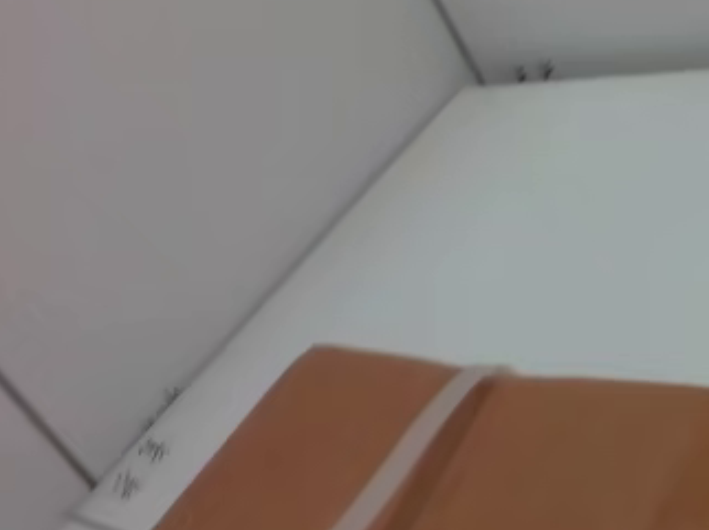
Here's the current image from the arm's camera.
Prompt: Checking: how far is point 126,181 from my camera right now in cm? Reply in plain English.
Response: The camera's distance to point 126,181 comes out to 89.5 cm.

Prompt: Which is more close to camera, point 657,174 or point 205,203? Reply in plain English.
Response: Between point 657,174 and point 205,203, the one closer to the camera is point 657,174.

Prompt: Measure how far point 637,168 and point 126,181 are from each other. (Unit: cm) Reply in plain English.
Response: The 3D distance between point 637,168 and point 126,181 comes to 33.4 cm.

Prompt: From where this photo was taken, how far away is point 637,168 in cm? Reply in plain English.
Response: From the viewpoint of this photo, point 637,168 is 81.0 cm away.

